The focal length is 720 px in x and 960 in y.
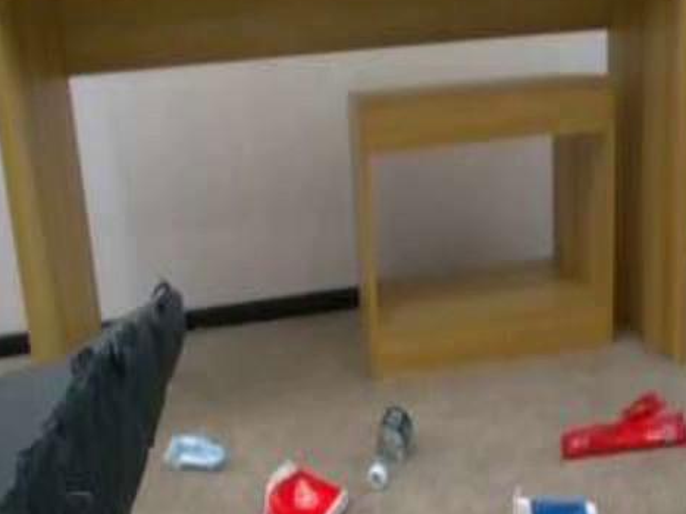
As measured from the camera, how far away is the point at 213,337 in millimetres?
1974

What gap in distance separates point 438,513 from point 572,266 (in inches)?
34.14

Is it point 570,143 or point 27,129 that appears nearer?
point 27,129

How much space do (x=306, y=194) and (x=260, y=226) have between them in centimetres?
14.5

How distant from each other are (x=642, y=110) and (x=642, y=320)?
14.54 inches

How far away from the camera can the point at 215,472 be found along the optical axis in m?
1.316

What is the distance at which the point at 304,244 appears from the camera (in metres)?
2.038

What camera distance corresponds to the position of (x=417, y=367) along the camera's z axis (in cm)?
160.5

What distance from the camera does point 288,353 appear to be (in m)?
1.805

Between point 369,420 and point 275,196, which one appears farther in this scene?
point 275,196

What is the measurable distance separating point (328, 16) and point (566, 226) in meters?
0.730

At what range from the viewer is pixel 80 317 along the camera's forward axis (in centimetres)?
161.3

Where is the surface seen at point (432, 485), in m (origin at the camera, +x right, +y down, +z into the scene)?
(0.155, 0.293, 1.179)

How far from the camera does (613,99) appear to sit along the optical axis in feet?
5.048

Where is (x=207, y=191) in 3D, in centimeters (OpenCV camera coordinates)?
(-36.5, -13.2, 201.3)

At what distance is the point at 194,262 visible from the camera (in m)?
2.033

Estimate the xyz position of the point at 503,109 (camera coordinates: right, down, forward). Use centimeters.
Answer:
(35.6, -24.4, 154.5)

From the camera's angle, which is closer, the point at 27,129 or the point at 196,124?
the point at 27,129

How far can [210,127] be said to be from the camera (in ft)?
6.539

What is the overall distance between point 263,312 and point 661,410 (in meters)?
1.154

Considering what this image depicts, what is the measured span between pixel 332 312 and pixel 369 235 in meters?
0.496
